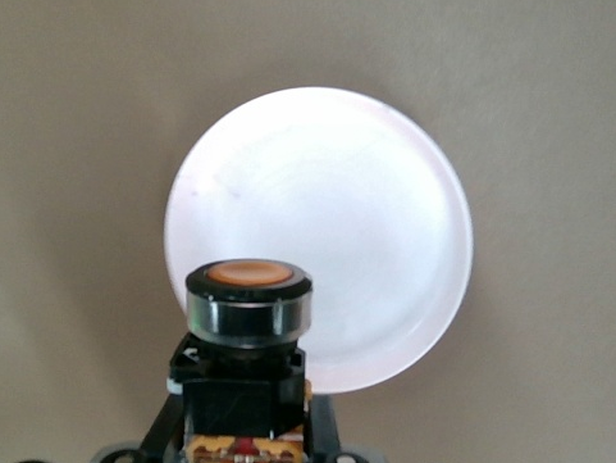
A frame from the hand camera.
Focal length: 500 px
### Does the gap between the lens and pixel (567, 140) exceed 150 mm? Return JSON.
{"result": true}

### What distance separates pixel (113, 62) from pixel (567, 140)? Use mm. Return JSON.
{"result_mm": 280}

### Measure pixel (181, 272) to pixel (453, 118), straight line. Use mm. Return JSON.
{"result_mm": 192}

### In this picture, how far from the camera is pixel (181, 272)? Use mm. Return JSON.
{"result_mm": 320}

